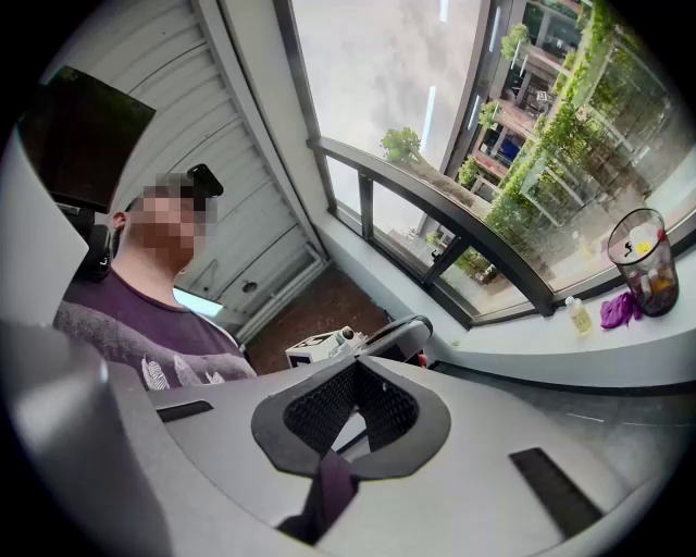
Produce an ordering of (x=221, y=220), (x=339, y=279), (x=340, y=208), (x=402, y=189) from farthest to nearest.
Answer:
(x=339, y=279), (x=340, y=208), (x=221, y=220), (x=402, y=189)

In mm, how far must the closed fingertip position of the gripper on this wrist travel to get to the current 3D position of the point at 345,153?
1238

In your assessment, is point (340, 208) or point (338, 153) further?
point (340, 208)

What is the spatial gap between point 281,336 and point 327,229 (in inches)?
72.04

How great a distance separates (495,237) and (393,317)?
1631mm

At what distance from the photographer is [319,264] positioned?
248.1 centimetres

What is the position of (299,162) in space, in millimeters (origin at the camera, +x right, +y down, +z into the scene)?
(-468, -1024, 1244)

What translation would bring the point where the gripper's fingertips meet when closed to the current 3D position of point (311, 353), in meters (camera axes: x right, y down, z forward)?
(-0.042, 0.037, 0.078)

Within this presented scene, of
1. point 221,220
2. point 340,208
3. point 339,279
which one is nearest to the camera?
point 221,220

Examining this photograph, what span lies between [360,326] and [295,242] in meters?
1.529

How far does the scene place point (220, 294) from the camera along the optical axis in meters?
1.815

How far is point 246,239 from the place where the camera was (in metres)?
1.634

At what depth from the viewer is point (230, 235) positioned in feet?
4.748

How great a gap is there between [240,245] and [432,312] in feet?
6.894

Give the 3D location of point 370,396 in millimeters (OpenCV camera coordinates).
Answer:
(11, 71, 85)

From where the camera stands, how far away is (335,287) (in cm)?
259.0

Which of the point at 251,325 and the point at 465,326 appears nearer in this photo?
the point at 465,326

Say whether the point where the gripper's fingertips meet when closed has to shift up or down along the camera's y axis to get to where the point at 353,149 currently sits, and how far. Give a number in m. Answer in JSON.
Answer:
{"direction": "up", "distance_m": 0.936}

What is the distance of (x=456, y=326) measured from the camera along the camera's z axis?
1.302 metres

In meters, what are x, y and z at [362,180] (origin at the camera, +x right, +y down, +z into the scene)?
(0.070, -0.664, 1.015)

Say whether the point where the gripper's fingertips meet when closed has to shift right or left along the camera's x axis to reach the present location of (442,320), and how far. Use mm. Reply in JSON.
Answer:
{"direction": "right", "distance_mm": 809}

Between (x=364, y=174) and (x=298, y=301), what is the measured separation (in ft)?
7.103

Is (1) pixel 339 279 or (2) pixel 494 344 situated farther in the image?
(1) pixel 339 279

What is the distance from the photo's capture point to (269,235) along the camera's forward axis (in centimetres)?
182.5

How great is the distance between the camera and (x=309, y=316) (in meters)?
2.486

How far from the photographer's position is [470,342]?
3.641 ft

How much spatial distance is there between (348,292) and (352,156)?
1.902 metres
